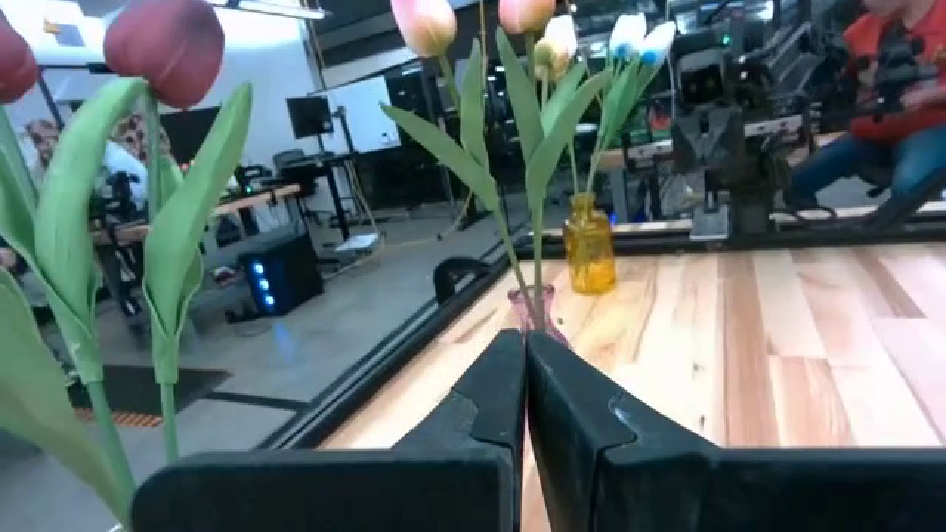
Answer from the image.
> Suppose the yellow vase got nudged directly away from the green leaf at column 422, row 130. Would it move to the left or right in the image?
right
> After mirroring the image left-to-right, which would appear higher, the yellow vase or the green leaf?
the green leaf
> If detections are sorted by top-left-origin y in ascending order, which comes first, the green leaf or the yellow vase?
the green leaf
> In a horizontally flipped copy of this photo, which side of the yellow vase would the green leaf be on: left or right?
right
